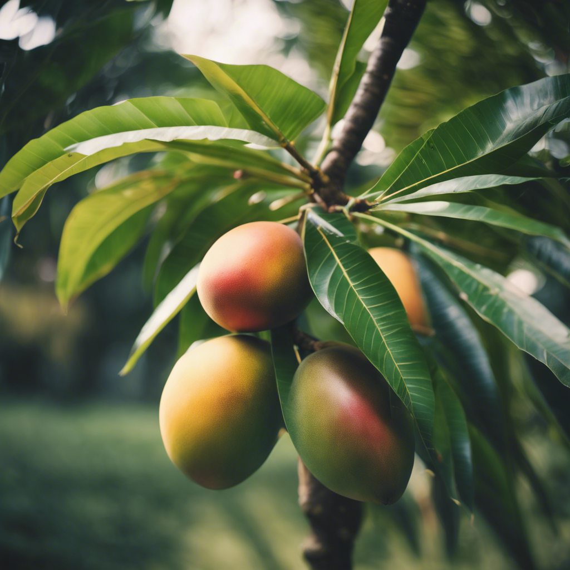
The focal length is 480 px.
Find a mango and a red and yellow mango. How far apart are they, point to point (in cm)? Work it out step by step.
Mango: at (350, 426), depth ≈ 29.3 cm
Red and yellow mango: at (255, 278), depth ≈ 31.9 cm
Difference in the image plane ≈ 11.0 cm
Depth difference = 31.9 − 29.3 = 2.6 cm
Straight-line distance = √(difference in the image plane² + depth difference²) = √(11.0² + 2.6²) = 11.3 cm
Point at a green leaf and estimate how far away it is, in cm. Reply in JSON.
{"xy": [369, 311], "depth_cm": 29.7}
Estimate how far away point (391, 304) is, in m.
0.296
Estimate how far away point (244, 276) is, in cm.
31.9
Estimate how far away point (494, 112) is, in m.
0.298
